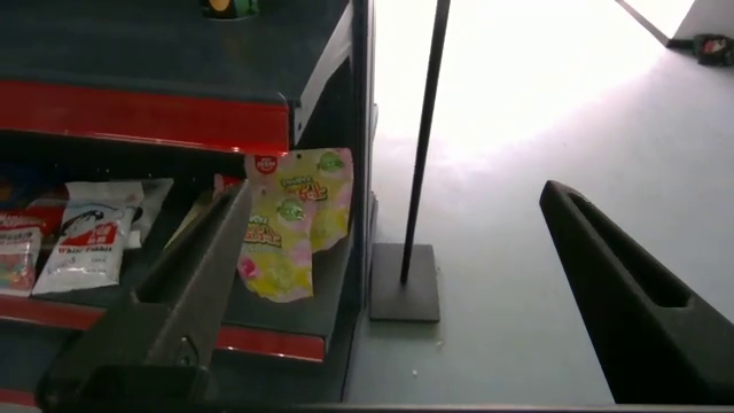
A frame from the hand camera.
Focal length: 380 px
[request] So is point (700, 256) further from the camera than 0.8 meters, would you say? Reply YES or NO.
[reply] YES
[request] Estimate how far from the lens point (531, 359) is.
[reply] 1.12 meters
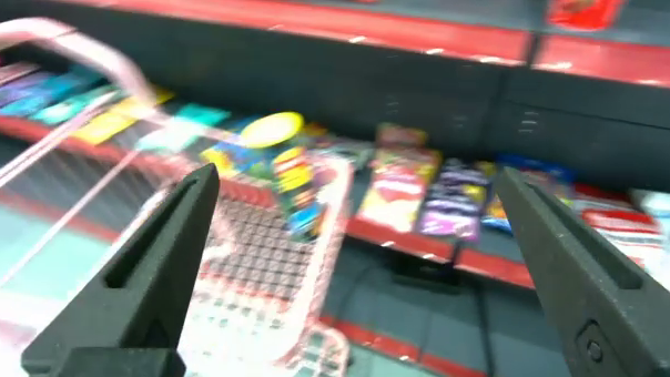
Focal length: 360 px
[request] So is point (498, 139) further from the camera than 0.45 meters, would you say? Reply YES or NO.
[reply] YES
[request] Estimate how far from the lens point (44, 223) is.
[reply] 1.56 meters
